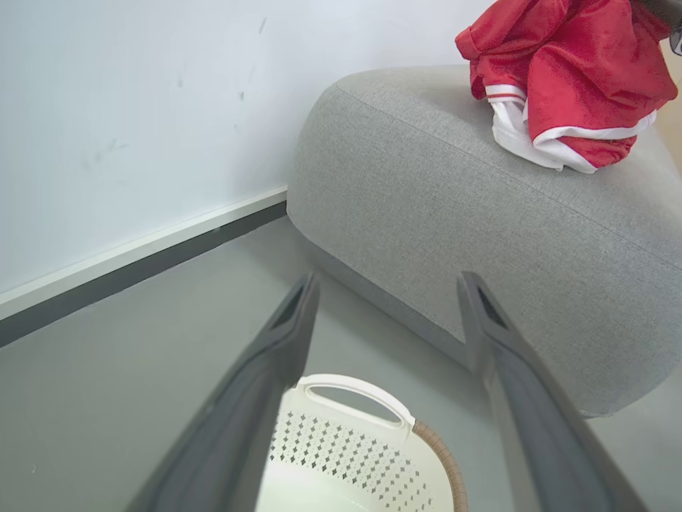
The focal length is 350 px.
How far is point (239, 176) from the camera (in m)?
0.56
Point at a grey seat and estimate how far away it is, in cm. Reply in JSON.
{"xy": [499, 213], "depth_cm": 38.4}
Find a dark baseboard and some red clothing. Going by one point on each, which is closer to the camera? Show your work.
Dark baseboard: pixel (111, 281), depth ≈ 44.7 cm
Red clothing: pixel (570, 72), depth ≈ 37.1 cm
Depths: 37.1 < 44.7
Closer to the camera: red clothing
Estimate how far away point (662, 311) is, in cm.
34.8
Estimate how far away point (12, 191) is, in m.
0.32
